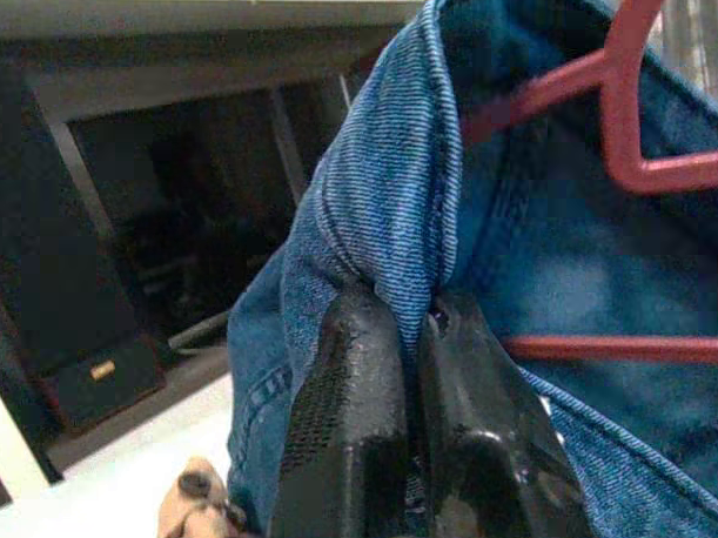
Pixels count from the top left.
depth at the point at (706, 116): 10.0 cm.
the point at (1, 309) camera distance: 95.8 cm.
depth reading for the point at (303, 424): 6.2 cm.
